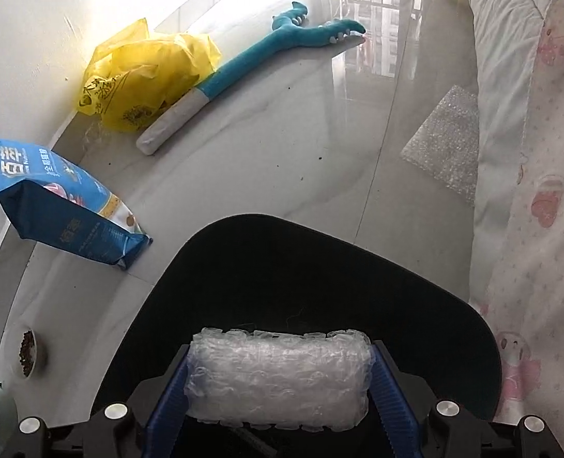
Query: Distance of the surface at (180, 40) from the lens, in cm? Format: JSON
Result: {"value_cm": 60.2}
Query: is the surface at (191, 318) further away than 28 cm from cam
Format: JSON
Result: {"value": false}
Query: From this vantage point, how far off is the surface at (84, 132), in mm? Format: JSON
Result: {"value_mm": 664}
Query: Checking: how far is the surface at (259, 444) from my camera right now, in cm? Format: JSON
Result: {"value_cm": 32.7}
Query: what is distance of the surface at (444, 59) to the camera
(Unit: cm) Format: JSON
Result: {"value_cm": 64.7}
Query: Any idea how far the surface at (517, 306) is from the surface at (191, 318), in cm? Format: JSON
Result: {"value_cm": 20.9}
